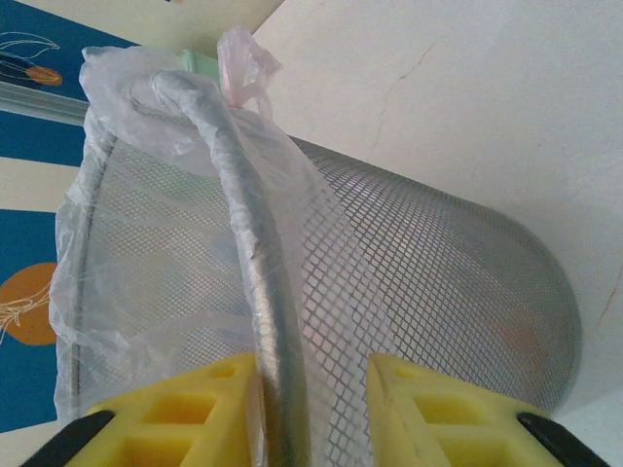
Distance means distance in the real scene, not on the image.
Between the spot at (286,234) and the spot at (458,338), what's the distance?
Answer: 8.7 centimeters
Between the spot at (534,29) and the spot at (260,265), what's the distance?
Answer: 33.6 centimeters
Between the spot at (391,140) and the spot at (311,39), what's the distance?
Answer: 21.8 centimeters
